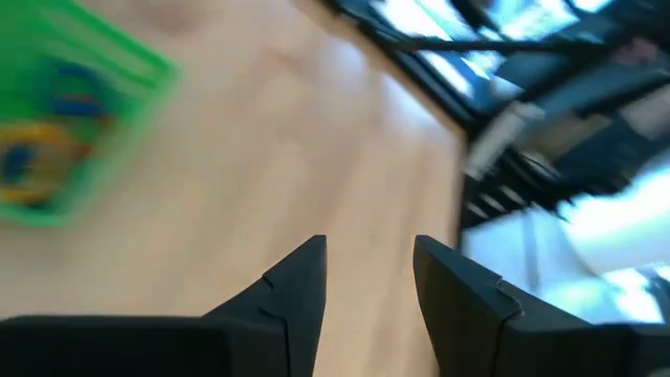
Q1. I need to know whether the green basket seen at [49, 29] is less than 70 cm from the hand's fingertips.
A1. yep

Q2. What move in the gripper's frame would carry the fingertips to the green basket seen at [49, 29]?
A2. 22.7 cm left / 8.4 cm up / 18.1 cm forward

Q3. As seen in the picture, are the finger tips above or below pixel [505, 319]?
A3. above

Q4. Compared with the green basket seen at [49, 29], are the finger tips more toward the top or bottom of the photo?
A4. bottom

